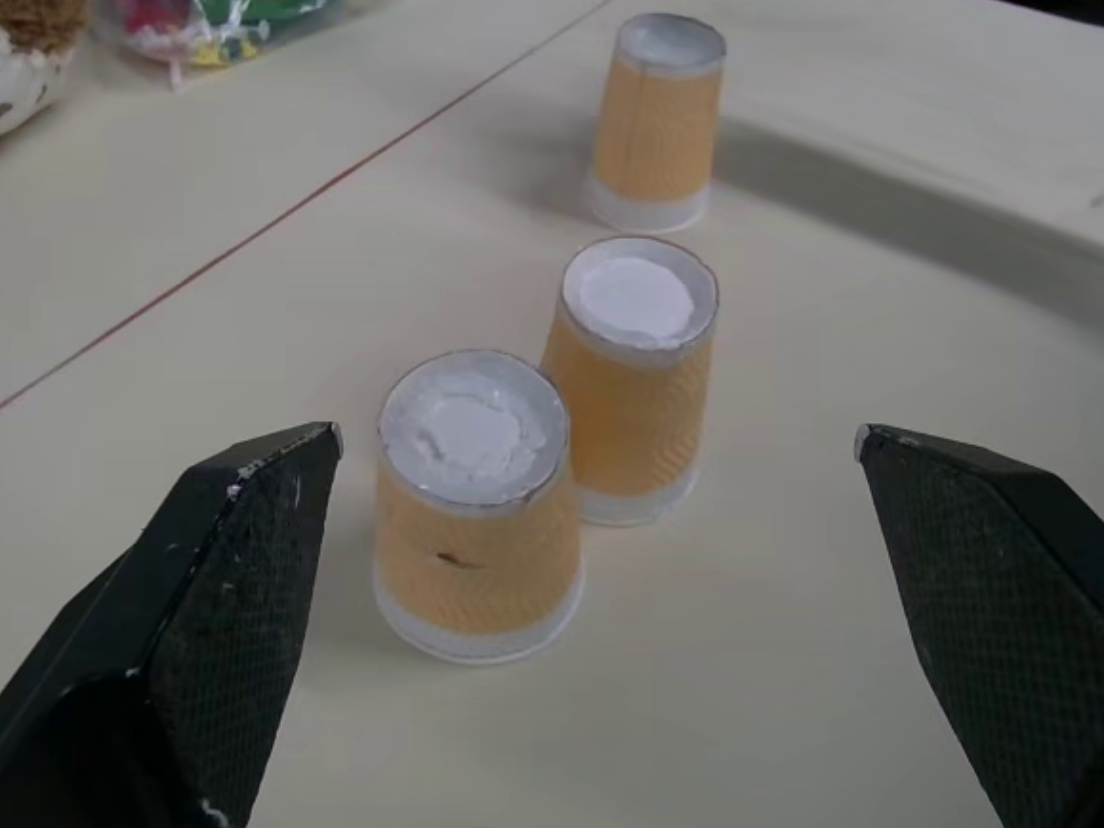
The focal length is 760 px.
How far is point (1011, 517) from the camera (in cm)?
7.2
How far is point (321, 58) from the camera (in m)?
0.470
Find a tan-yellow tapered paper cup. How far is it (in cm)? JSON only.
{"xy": [630, 344], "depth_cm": 23.0}
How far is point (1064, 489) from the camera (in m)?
0.075
